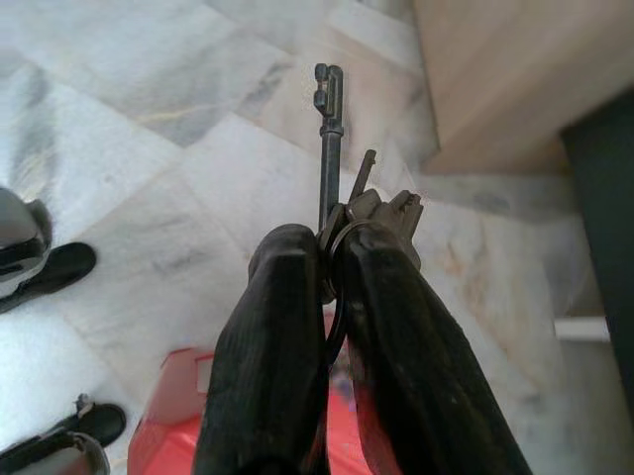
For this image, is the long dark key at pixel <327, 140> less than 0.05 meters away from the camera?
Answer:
no
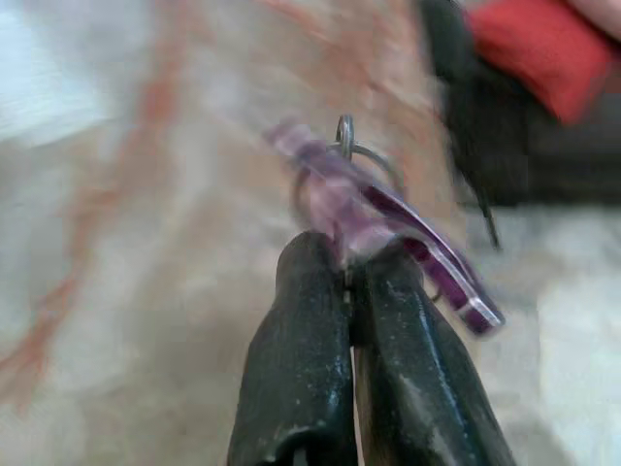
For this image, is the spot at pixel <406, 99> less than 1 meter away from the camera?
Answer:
yes
